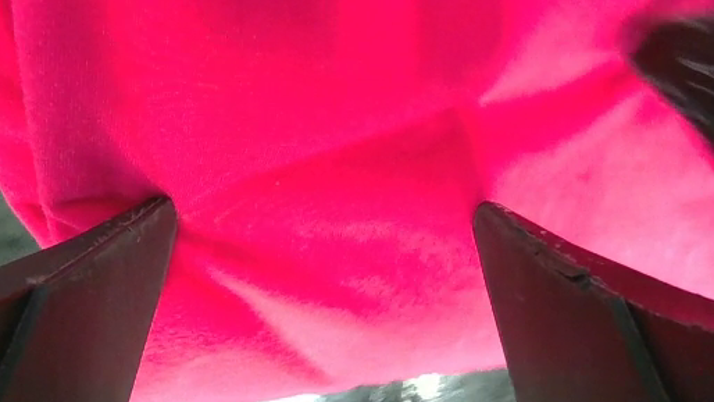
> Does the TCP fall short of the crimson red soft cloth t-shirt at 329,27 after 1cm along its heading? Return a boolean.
True
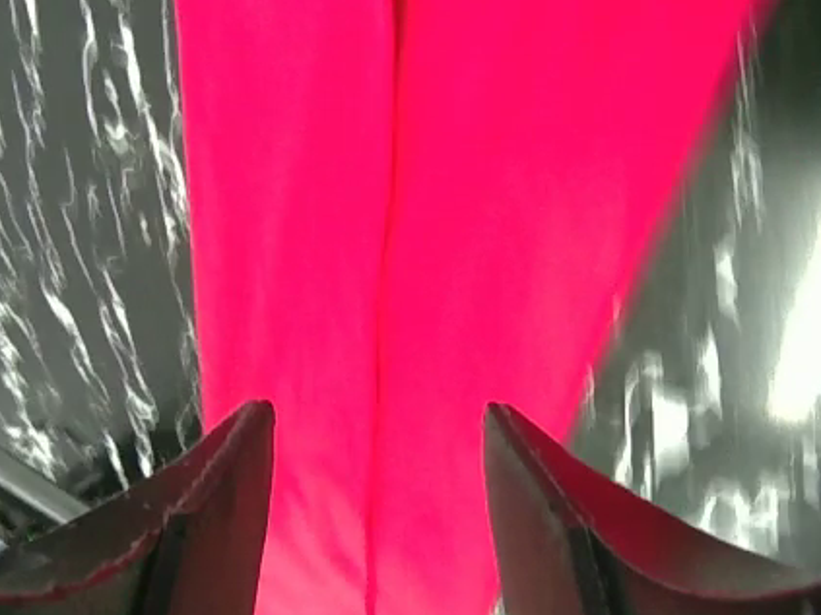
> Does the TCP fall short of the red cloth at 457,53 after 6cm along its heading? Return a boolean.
True
